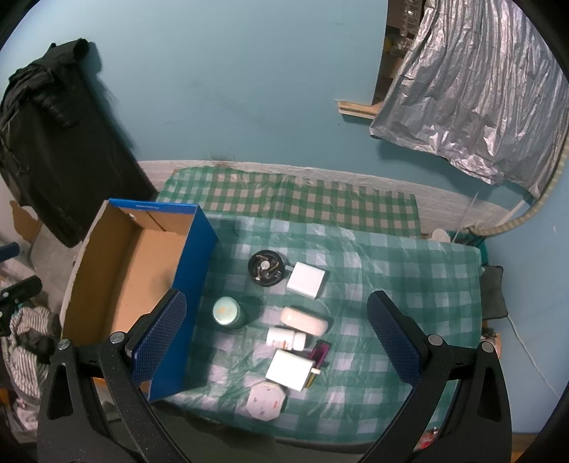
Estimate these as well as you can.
Operator: From where this photo was taken, how far away is the white charger block near (305, 280)? Use cm. Round it.
Robot: 34cm
Operator: From this photo, how wide is the white charger block near (305, 280)? Use cm. Round it.
Robot: 5cm
